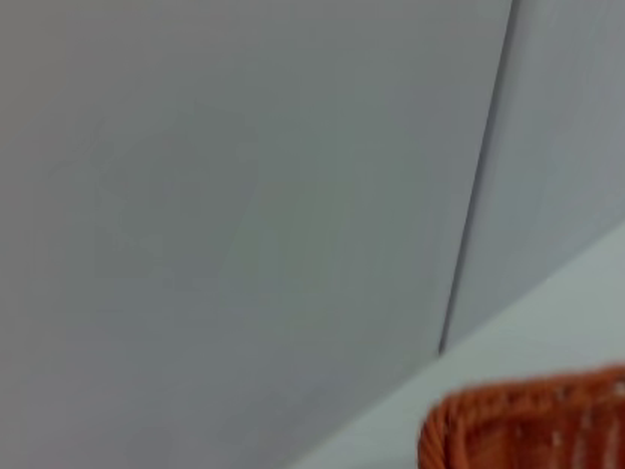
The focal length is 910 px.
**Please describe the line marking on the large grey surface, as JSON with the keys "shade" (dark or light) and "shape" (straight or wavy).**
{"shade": "dark", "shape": "straight"}

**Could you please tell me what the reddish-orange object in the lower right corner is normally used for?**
Holding or storing things

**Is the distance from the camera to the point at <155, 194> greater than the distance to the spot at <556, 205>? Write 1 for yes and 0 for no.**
0

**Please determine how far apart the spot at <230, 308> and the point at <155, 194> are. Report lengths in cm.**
7.5

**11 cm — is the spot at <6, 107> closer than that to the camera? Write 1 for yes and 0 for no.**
0

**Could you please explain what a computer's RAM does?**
It temporarily holds the data and programs the computer is currently using.

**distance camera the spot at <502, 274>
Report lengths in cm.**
48.2

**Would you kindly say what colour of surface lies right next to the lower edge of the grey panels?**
A white or pale surface

